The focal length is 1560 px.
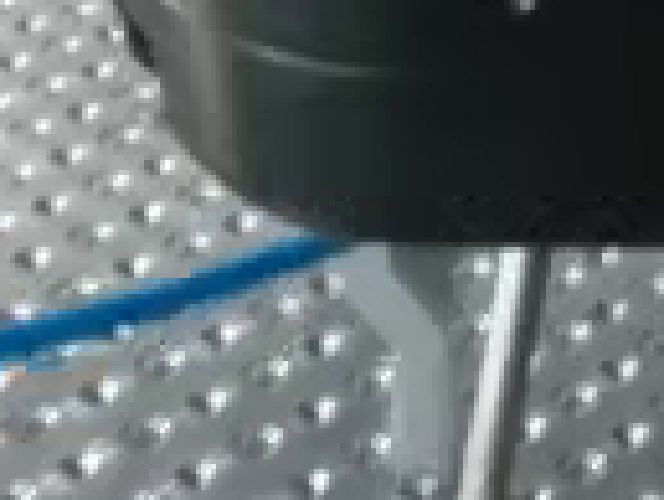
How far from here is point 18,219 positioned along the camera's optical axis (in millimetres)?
336

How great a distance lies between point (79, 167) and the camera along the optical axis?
1.163ft

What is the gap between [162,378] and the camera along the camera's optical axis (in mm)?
297

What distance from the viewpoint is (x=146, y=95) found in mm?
384

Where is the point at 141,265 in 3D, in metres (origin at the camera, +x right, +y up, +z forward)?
(-0.039, -0.003, 0.327)

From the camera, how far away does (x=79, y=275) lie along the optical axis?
32.2cm

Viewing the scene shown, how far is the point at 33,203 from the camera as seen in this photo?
0.343 meters

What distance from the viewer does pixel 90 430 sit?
28.3cm

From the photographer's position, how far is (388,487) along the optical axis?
275 mm

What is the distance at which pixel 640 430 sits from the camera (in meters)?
0.294
